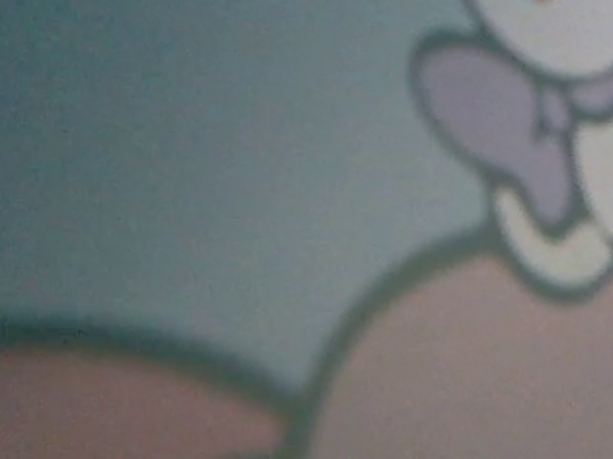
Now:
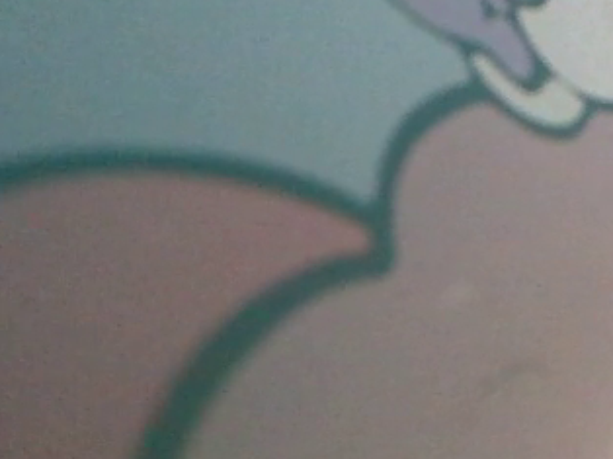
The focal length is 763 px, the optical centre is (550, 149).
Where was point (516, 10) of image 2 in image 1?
moved
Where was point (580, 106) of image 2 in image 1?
moved
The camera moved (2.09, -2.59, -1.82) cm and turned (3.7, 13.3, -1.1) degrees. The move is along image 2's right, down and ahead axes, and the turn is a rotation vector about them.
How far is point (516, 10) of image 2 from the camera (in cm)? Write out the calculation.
In image 1: it moved, so can't triangulate
Depth by eye ≈ 7.0 cm
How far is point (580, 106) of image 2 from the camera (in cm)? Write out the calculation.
In image 1: it moved, so can't triangulate
Depth by eye ≈ 7.0 cm
